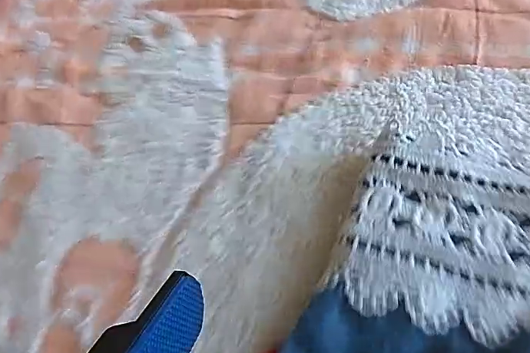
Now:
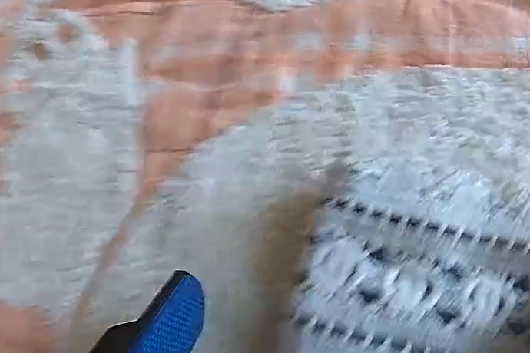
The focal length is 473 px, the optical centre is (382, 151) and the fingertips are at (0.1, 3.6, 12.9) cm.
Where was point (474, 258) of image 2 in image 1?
[484, 198]
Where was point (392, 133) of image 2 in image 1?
[430, 115]
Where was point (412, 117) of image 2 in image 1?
[446, 103]
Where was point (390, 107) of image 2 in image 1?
[430, 95]
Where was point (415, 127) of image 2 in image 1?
[448, 111]
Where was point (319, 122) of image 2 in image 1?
[373, 105]
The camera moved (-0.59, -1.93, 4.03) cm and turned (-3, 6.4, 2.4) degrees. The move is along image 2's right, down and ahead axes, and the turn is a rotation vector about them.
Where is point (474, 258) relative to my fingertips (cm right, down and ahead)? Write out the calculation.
In image 1: (484, 198)
Lens distortion: small
Corrected for the turn = (484, 198) rotated by (3, -6.4, -2.4) degrees = (431, 169)
Disparity in y = 169 - 258 = -89 px
Pixels from centre = 169 - 151 = 18 px
Depth = (focal length × move down - pixels from centre × move ahead) / disparity = (473 × (-1.93) - 18 × 4.03) / (-89) = (-912.89 - 72.54) / (-89) = -985.43 / (-89) = 11.1 cm
Right of the camera = (x - centre x) × depth / focal length = (474 - 382) × 11.1 / 473 = 2.2 cm
Down from the camera = (y - centre y) × depth / focal length = (258 - 151) × 11.1 / 473 = 2.5 cm
From the fingertips = (right, down, depth) - fingertips = (2.2, 2.5, 11.1) - (0.1, 3.6, 12.9) = (2.1, -1.1, -1.8) cm
Would closing now pinch that exact spot? maybe
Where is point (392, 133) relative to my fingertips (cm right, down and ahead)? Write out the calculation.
In image 1: (430, 115)
Lens distortion: small
Corrected for the turn = (430, 115) rotated by (3, -6.4, -2.4) degrees = (375, 89)
Disparity in y = 89 - 133 = -44 px
Pixels from centre = 89 - 151 = -62 px
Depth = (focal length × move down - pixels from centre × move ahead) / disparity = (473 × (-1.93) - (-62) × 4.03) / (-44) = (-912.89 - (-249.86)) / (-44) = -663.03 / (-44) = 15.1 cm
Right of the camera = (x - centre x) × depth / focal length = (392 - 382) × 15.1 / 473 = 0.3 cm
Down from the camera = (y - centre y) × depth / focal length = (133 - 151) × 15.1 / 473 = -0.6 cm
From the fingertips = (right, down, depth) - fingertips = (0.3, -0.6, 15.1) - (0.1, 3.6, 12.9) = (0.2, -4.2, 2.2) cm
Would closing now pinch that exact spot? no
